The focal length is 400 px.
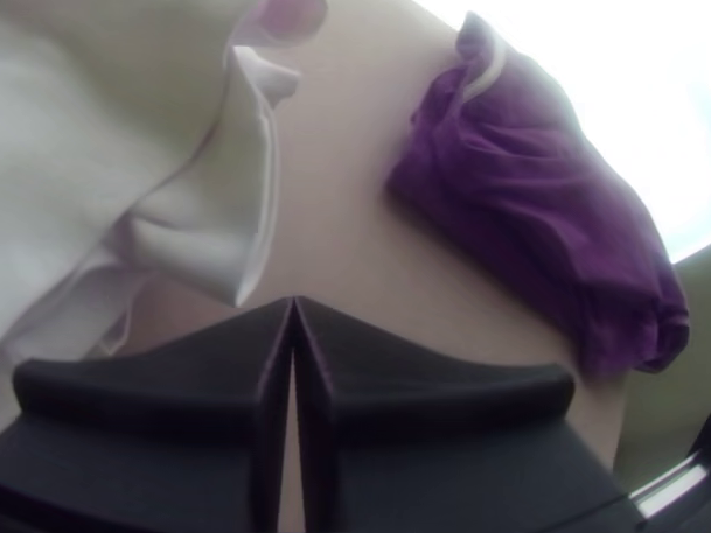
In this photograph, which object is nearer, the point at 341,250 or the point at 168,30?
the point at 168,30

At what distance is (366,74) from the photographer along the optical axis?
0.244 metres

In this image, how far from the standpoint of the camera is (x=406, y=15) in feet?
0.993

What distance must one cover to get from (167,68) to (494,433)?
4.43 inches

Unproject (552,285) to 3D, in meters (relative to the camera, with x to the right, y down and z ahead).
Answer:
(0.121, 0.015, 0.225)

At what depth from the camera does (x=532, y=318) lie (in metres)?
0.236

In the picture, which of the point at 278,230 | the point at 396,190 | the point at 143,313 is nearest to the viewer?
the point at 143,313

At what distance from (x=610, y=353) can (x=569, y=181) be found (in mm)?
124

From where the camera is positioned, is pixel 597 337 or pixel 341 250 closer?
pixel 341 250

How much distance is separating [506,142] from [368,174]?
88 millimetres

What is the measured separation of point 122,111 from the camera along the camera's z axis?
0.314 feet

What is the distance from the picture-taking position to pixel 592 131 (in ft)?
1.576

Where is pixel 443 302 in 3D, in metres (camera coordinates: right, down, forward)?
(0.046, 0.020, 0.207)

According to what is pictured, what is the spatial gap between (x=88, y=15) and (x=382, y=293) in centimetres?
16.8

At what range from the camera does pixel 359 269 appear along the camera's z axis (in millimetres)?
190

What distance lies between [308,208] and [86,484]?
0.551 feet

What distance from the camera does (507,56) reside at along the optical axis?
24.6cm

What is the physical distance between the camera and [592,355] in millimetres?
238

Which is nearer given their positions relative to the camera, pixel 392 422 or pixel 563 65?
pixel 392 422

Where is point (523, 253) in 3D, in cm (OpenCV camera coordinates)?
(9.7, -0.4, 21.7)

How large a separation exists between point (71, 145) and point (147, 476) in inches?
3.89

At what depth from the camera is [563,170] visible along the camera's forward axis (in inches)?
8.75

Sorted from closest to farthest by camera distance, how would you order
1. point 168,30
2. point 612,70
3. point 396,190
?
point 168,30 → point 396,190 → point 612,70
